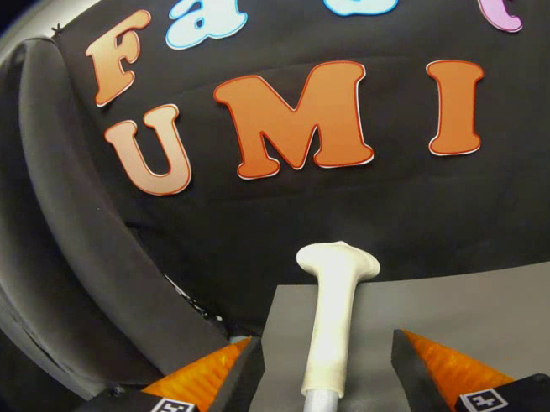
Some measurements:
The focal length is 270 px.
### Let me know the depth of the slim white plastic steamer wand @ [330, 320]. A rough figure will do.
About 25 centimetres.

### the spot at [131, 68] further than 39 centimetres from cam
yes

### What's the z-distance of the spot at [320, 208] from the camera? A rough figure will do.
Roughly 80 centimetres from the viewpoint.

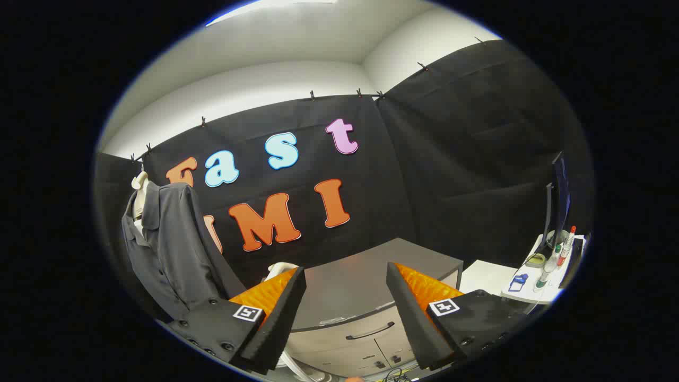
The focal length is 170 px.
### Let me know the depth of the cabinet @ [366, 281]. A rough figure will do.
About 39 centimetres.

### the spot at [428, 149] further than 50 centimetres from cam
yes

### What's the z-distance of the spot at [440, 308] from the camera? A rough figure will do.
Roughly 6 centimetres from the viewpoint.

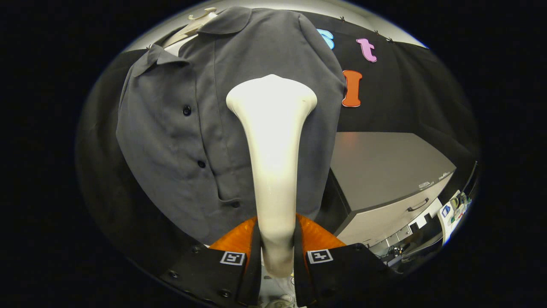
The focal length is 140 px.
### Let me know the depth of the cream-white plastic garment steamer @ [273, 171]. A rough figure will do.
About 11 centimetres.

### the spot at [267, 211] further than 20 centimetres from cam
no

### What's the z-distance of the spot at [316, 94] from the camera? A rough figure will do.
Roughly 16 centimetres from the viewpoint.

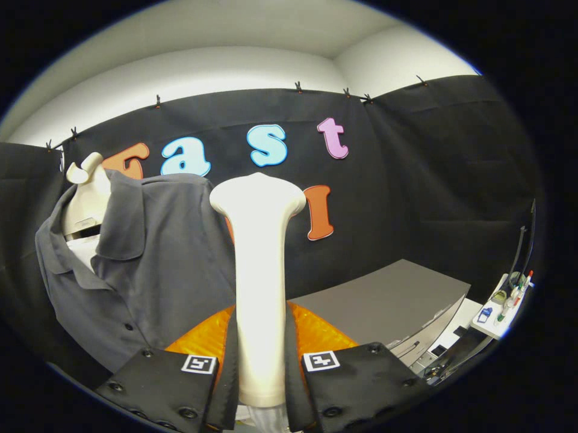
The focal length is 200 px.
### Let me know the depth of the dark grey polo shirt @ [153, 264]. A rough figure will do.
About 22 centimetres.

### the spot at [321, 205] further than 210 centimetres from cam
no

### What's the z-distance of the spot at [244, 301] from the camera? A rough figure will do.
Roughly 10 centimetres from the viewpoint.

